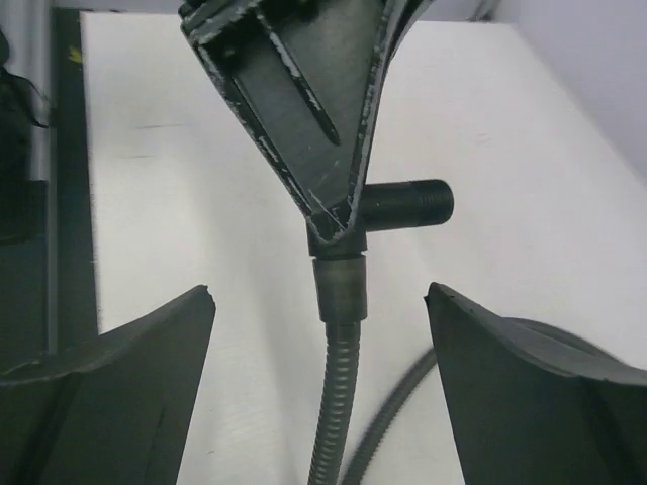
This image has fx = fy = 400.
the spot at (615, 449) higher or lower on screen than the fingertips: lower
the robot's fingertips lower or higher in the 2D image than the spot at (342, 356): higher
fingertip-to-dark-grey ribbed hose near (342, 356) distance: 2.9 centimetres
